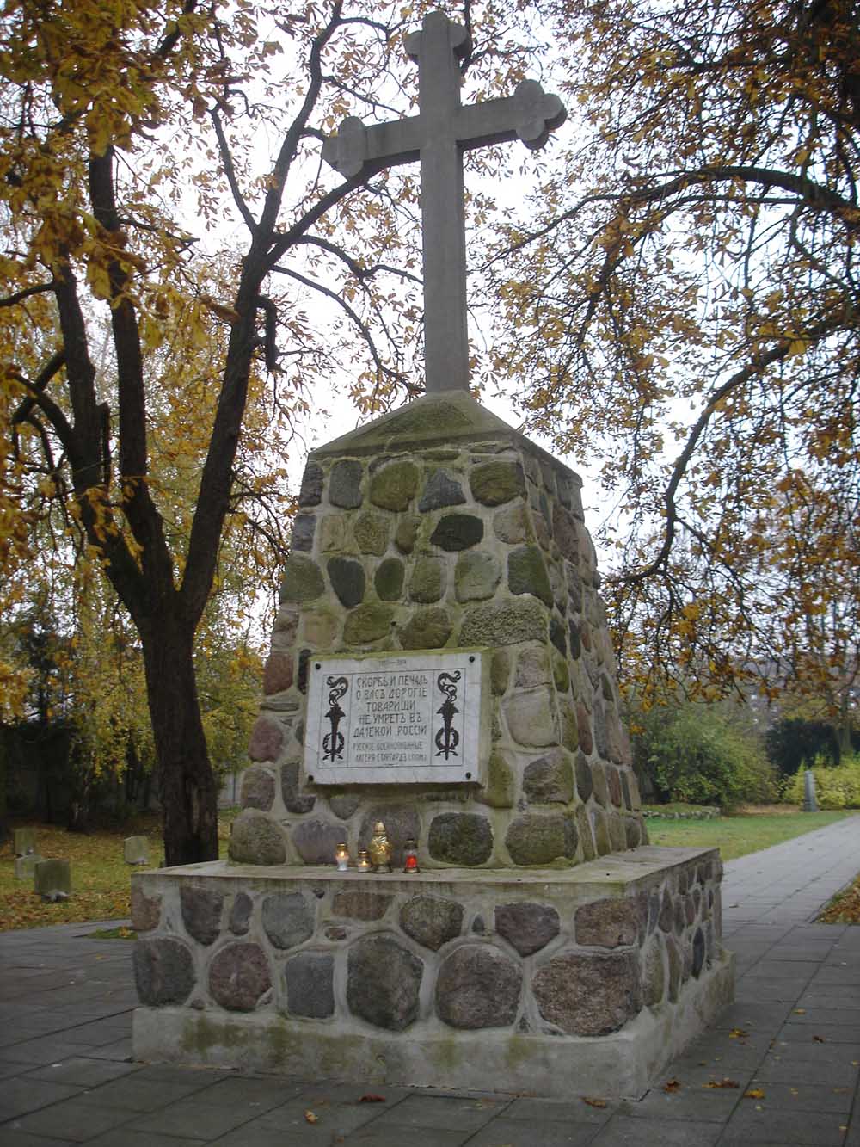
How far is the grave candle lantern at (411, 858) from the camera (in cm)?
464.8
